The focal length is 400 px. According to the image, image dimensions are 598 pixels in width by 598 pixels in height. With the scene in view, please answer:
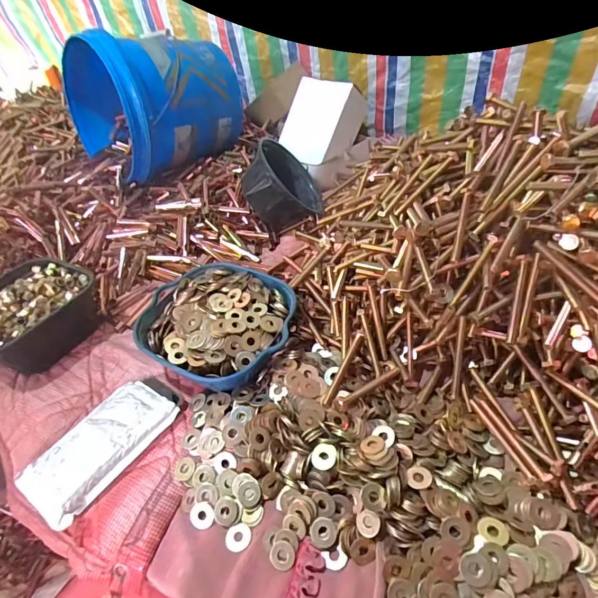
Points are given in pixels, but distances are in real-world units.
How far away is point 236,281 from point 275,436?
8.81 inches

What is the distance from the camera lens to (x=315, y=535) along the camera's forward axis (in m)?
0.389

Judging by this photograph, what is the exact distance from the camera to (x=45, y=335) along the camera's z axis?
551 millimetres

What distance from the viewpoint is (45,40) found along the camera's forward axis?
145.2 cm

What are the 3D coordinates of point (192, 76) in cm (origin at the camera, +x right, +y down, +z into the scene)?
(-20.6, -43.2, 78.3)

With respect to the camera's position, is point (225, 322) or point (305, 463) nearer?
point (305, 463)

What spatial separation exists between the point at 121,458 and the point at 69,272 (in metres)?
0.315

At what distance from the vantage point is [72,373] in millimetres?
552

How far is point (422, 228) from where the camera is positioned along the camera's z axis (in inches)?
17.73

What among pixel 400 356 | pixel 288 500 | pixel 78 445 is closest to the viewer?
pixel 288 500

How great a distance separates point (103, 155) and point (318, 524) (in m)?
0.838

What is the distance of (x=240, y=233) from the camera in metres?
0.741

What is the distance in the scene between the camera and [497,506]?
38.9 cm

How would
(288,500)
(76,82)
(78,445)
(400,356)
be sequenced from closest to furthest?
(288,500) → (78,445) → (400,356) → (76,82)

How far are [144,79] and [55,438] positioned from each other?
1.935 ft

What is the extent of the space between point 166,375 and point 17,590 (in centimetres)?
62.3

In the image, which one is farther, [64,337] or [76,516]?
[64,337]

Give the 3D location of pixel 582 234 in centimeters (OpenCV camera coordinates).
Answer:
(28.5, -6.5, 40.5)

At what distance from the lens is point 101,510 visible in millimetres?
425

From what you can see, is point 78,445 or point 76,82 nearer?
point 78,445

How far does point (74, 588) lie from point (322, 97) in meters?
1.070

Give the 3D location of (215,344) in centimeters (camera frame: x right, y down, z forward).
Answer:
(-10.1, 5.4, 48.5)

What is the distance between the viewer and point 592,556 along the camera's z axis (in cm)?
35.5
